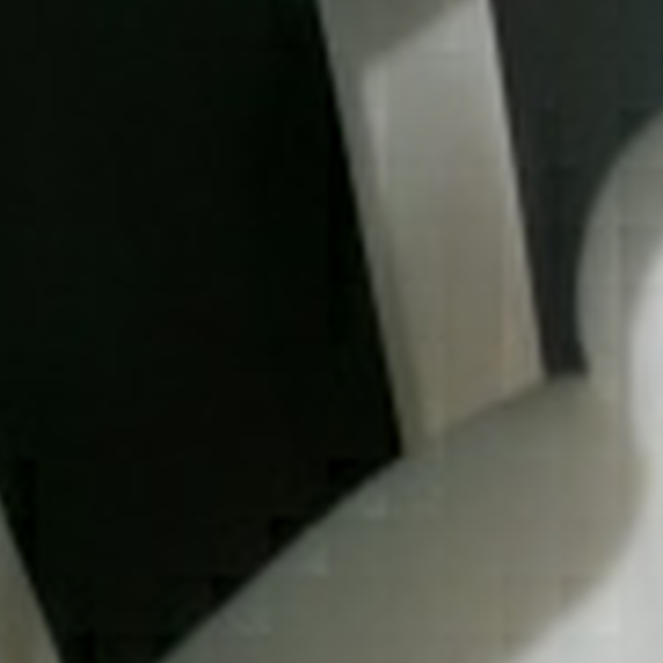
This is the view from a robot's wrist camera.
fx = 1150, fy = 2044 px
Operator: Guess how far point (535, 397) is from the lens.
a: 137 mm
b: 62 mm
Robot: a
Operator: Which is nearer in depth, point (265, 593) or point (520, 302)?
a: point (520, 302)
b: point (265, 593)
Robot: b
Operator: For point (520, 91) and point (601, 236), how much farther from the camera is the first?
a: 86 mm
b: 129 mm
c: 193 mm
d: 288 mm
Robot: a
